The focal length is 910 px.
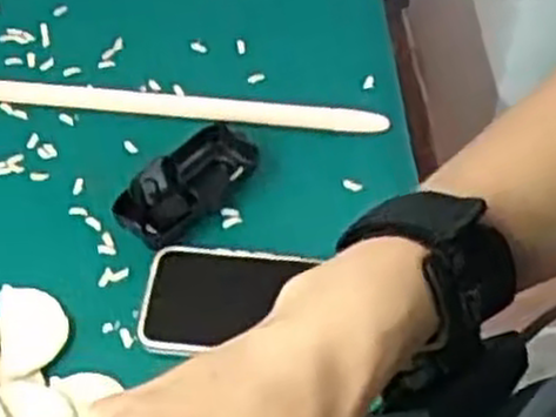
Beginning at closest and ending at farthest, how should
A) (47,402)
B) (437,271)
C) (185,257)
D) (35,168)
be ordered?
(437,271)
(47,402)
(185,257)
(35,168)

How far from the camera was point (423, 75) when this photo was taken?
151.9cm

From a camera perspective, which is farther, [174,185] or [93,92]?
[93,92]

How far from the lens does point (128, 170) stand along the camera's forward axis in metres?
0.654

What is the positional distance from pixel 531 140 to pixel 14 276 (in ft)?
1.302

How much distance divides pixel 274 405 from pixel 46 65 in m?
0.545

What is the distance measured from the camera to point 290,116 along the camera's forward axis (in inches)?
26.92

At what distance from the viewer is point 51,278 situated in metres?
0.610

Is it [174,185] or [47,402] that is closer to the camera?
[47,402]

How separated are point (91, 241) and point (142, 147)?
87 mm

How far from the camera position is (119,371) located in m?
0.569

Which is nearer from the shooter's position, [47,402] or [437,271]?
[437,271]

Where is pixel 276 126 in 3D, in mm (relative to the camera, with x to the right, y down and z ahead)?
(-1, -62, 687)

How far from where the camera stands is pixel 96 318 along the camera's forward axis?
59.5 centimetres

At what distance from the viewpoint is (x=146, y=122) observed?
697 mm

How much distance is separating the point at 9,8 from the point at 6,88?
0.109m

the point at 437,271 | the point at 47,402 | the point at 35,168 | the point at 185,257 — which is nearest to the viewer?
the point at 437,271

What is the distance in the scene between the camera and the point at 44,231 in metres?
0.638

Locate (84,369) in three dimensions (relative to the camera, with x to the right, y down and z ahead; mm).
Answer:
(-122, 102, 567)

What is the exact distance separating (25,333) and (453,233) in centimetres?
36.1

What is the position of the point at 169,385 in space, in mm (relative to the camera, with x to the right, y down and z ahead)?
(-32, 53, 269)

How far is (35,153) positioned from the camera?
2.237 ft

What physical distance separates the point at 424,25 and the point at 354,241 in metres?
1.214
